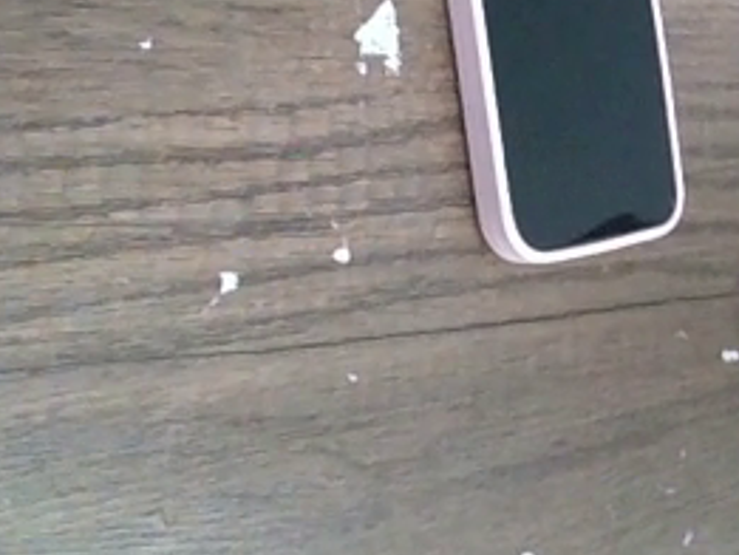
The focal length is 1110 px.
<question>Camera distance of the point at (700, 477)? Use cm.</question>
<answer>About 35.9cm</answer>
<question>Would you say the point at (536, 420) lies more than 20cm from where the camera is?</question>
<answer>Yes</answer>
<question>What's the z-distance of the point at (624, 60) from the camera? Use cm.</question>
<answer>About 32.2cm</answer>
